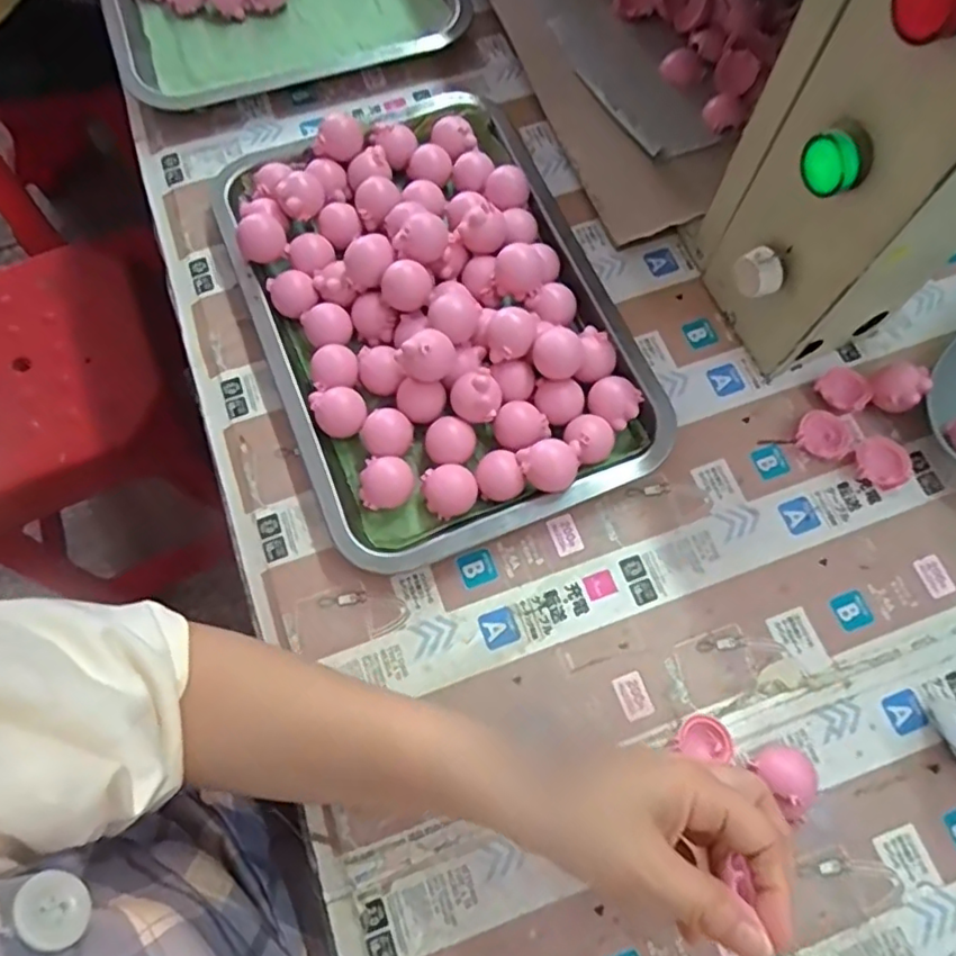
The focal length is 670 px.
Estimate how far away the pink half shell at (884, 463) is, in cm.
40.4
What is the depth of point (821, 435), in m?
0.403
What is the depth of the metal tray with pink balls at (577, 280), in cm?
41.6
